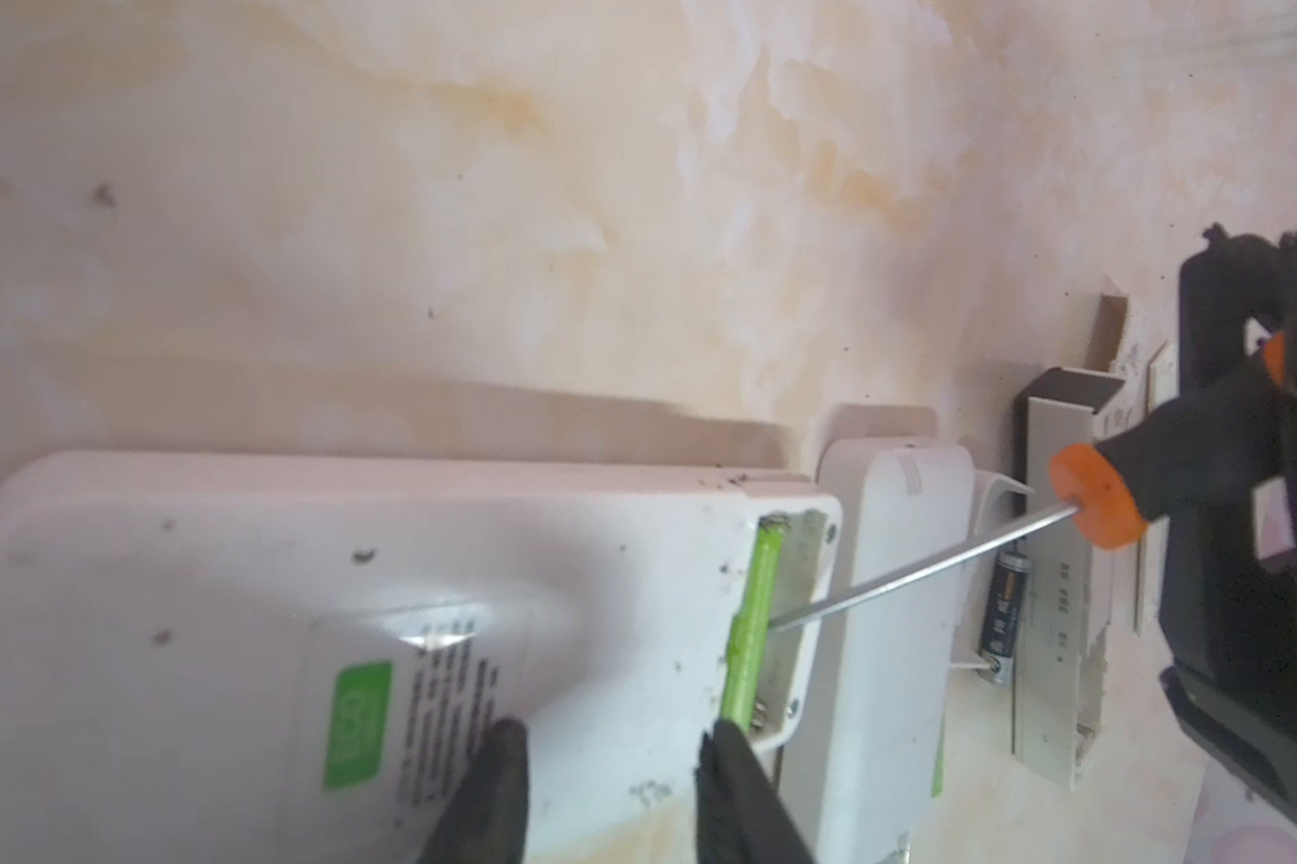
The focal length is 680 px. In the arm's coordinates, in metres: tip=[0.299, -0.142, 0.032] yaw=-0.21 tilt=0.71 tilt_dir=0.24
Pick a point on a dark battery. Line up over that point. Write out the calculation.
Dark battery: at (1013, 568)
Going straight down, the gripper lands at: (561, 724)
Gap right in the image ≈ 0.193 m
Gap up in the image ≈ -0.037 m, ignoring height (the point only appears above the landing spot because of the viewpoint)
Image right, in the arm's axes = (cos(yaw), sin(yaw)) = (cos(-0.21), sin(-0.21)) = (0.978, -0.208)
Image up, in the arm's axes = (-sin(yaw), cos(yaw)) = (0.208, 0.978)
Move = gap right × image right + gap up × image up = 0.193 × (0.978, -0.208) + (-0.037) × (0.208, 0.978) = (0.181, -0.076) m
Target = tip + move = (0.299, -0.142) + (0.181, -0.076) = (0.480, -0.218) m
Length of the move = √(0.181² + (-0.076)²) = 0.196 m
Lined up already (within 0.02 m)? 0.196 ≥ 0.02, so no
